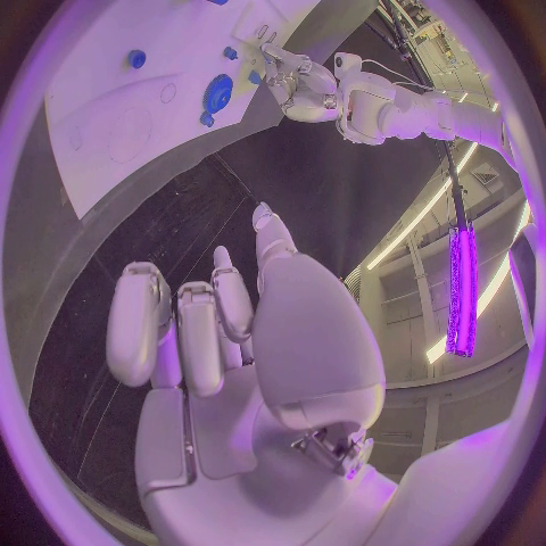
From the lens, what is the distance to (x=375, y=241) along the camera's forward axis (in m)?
1.123

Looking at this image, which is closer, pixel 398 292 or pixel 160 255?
pixel 160 255

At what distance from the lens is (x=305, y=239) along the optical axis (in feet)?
4.034

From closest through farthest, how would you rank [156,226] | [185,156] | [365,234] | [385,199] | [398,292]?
[185,156] < [156,226] < [385,199] < [365,234] < [398,292]

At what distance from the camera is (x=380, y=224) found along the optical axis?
103.3 cm

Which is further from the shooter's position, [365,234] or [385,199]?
[365,234]

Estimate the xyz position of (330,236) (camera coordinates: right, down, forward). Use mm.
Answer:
(508, -236, 1183)

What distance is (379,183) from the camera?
2.806 ft

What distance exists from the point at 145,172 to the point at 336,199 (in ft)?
3.616

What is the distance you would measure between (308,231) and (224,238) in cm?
66.9

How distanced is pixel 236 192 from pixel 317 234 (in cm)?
68.3

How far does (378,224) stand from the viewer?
1039mm

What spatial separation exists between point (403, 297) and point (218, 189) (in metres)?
2.845

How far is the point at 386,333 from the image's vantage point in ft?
6.624

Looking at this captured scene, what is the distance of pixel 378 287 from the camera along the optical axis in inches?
85.56

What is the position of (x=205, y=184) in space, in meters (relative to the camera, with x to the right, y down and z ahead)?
(-0.367, -0.410, 0.802)

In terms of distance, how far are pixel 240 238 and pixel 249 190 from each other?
318 mm

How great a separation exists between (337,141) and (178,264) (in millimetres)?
1069

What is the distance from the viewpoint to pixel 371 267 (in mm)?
2069

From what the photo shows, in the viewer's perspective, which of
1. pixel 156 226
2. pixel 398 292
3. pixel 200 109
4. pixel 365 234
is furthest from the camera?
pixel 398 292

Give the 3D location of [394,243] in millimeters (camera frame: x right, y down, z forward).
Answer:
(1890, -339, 1837)

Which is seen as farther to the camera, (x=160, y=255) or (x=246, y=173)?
(x=246, y=173)

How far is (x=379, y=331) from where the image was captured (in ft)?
6.196
